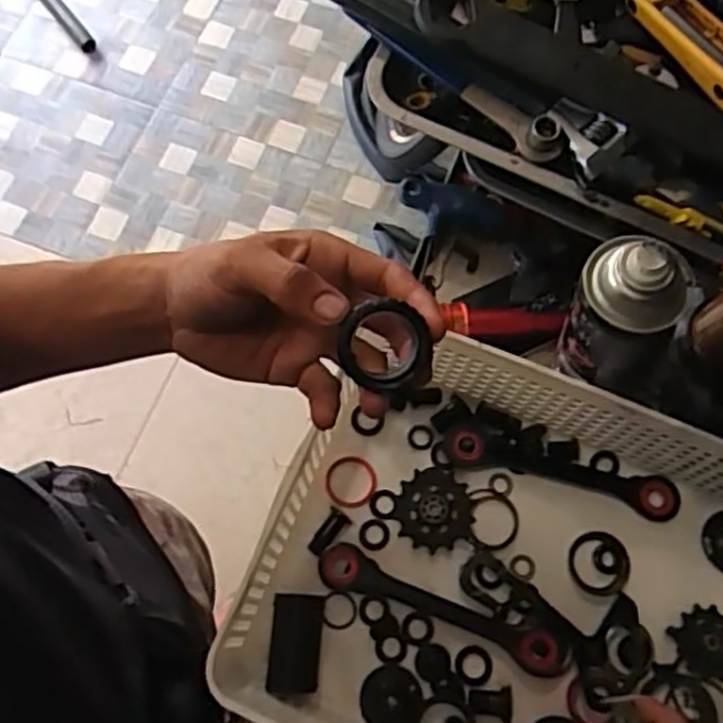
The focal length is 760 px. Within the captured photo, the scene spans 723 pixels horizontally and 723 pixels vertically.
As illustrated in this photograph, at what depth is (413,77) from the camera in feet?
1.922

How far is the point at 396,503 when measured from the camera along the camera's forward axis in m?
0.518

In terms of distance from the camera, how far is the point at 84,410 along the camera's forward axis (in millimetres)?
1461

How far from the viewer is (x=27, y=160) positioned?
163.9 centimetres

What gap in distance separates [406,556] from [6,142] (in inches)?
60.11

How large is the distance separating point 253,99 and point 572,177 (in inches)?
51.52

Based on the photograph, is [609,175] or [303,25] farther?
[303,25]

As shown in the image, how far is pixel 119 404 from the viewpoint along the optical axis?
4.834 feet

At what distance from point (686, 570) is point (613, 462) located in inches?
3.36

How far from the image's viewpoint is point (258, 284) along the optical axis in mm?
359

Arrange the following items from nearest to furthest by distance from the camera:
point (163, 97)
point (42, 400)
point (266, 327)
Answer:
point (266, 327)
point (42, 400)
point (163, 97)

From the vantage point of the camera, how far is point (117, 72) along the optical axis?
1719mm

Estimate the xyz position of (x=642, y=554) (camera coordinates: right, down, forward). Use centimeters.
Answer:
(19.2, 13.2, 51.6)

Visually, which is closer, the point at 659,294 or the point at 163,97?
the point at 659,294

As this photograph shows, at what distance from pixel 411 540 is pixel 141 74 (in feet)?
5.066

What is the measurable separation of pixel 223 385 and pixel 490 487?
100.7 centimetres

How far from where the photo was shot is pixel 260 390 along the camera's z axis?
1.444m

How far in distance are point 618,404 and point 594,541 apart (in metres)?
0.105

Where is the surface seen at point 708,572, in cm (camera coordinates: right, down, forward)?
(23.6, 14.3, 51.3)

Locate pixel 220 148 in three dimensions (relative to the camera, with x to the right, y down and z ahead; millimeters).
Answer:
(-305, -463, 1650)

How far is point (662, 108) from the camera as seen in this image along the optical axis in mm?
528

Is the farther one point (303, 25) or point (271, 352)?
point (303, 25)

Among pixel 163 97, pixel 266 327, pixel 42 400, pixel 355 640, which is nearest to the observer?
pixel 266 327
